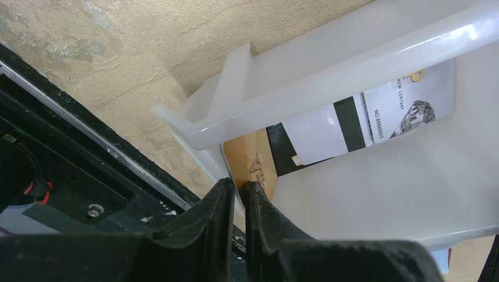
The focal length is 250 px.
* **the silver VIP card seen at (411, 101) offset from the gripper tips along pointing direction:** 5 cm
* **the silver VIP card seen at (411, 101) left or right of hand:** right
